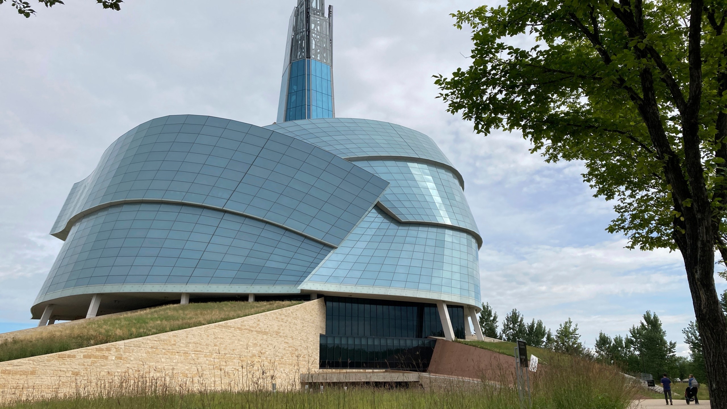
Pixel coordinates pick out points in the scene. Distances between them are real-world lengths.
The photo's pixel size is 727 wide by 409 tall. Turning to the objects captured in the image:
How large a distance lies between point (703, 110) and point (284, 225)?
28656 mm

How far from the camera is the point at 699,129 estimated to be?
902cm

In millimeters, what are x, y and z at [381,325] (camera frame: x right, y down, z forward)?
(1310, 8896, 35344)

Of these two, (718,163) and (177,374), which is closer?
(718,163)

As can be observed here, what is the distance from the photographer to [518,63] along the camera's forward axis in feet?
27.5

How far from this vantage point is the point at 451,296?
35.3 m

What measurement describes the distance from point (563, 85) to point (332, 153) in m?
31.1

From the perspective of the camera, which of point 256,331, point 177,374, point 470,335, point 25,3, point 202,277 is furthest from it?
point 470,335

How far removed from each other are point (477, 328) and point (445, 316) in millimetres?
5109

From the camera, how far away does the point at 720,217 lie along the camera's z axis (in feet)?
33.8

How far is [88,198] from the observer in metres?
38.0

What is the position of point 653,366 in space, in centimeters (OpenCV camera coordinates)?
(2784, 1555, 4606)

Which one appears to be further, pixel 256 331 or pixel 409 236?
pixel 409 236

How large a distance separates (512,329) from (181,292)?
1509 inches

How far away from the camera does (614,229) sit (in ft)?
44.4

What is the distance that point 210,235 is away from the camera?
33469 millimetres

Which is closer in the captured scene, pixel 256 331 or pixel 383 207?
pixel 256 331

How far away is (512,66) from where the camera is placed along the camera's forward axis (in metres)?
8.41

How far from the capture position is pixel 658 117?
7508mm

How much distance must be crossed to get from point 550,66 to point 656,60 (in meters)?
1.57

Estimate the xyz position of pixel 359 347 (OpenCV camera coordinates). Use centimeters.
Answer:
(-26, 987, 3306)

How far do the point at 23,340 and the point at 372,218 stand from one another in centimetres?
2364

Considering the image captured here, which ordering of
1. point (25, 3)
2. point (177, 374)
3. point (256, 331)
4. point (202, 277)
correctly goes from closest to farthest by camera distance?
point (25, 3) → point (177, 374) → point (256, 331) → point (202, 277)
